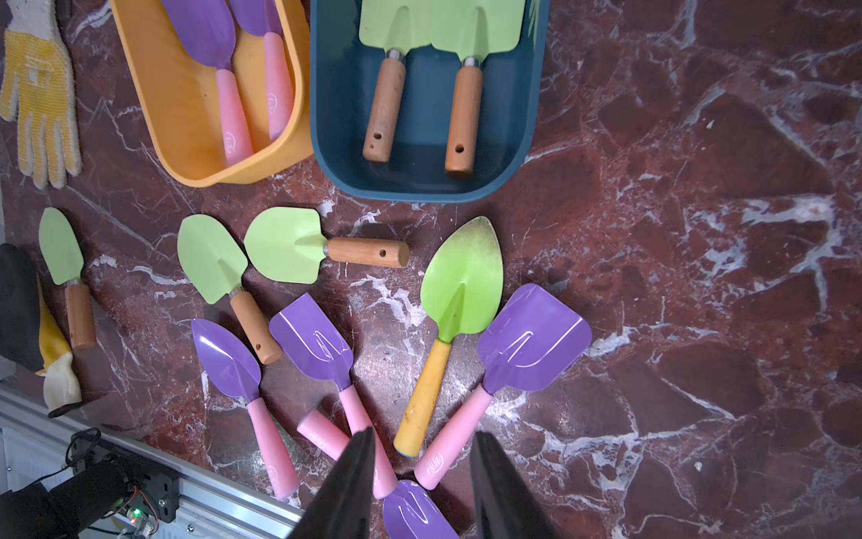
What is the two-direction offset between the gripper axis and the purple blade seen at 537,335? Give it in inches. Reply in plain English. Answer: In the gripper frame, pointing the fingers straight at the purple blade seen at 537,335 calls for a shift of 3.8 in right and 2.8 in down.
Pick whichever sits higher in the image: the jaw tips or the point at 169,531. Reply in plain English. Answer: In the image, the jaw tips appear higher than the point at 169,531.
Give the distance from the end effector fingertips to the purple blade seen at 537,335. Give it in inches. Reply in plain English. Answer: The purple blade seen at 537,335 sits 7.4 in from the gripper's fingertips.
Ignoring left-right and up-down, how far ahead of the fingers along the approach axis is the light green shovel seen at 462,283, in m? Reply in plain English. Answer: The forward offset of the light green shovel seen at 462,283 from the gripper's fingertips along the gripper's axis is 0.185 m.
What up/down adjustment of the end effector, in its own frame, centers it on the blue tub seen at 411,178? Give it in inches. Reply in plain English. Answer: The gripper's vertical error to the blue tub seen at 411,178, expressed in its own frame, is 1.3 in up.
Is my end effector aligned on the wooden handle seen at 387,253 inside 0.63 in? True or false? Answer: false
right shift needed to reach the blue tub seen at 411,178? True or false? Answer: false
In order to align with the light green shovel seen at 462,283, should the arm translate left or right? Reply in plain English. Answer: The lateral correction needed for the light green shovel seen at 462,283 is to the right.
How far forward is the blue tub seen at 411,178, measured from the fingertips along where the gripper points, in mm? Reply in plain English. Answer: Ignoring sideways offset, the blue tub seen at 411,178 is ahead of the fingertips along the gripper's axis by 225 mm.
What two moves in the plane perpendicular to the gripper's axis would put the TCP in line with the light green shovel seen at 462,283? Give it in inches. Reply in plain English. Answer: The in-plane displacement from the gripper axis to the light green shovel seen at 462,283 amounts to 1.4 in right and 1.9 in down.
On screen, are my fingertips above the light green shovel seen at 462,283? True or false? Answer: False.
